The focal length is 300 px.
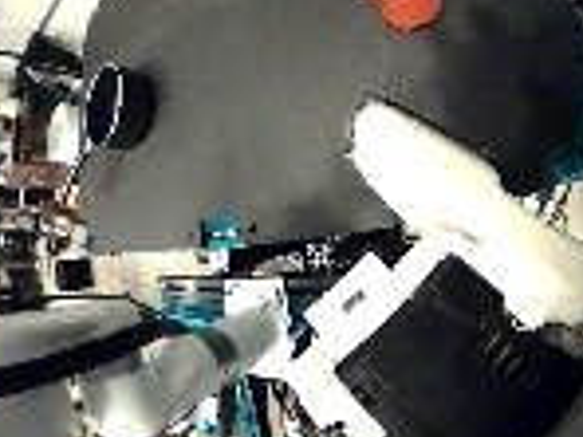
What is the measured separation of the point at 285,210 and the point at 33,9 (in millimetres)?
1246

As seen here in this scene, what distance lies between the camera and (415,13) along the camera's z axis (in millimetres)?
258

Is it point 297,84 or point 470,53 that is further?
point 297,84

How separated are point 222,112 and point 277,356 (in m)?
0.435

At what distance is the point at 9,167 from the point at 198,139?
4.917ft

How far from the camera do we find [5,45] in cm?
80.0

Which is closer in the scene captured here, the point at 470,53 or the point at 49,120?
the point at 470,53

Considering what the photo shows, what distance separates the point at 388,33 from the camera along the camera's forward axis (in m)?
0.322

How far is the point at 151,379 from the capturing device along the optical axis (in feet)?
0.999

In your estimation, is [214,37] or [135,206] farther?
[135,206]

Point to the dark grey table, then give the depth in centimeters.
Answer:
(258, 61), 42.7 centimeters

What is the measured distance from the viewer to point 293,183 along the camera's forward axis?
41.5 cm

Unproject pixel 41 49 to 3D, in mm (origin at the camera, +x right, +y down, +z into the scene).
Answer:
(-1094, -673, 882)

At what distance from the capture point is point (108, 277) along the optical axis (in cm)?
232.1

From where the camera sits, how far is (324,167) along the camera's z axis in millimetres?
389

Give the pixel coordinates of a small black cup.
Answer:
(116, 104)

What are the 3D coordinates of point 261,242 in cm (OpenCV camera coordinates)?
(-4.3, 3.6, 45.1)

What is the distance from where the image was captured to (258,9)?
1.367 ft

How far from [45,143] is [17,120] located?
0.649ft
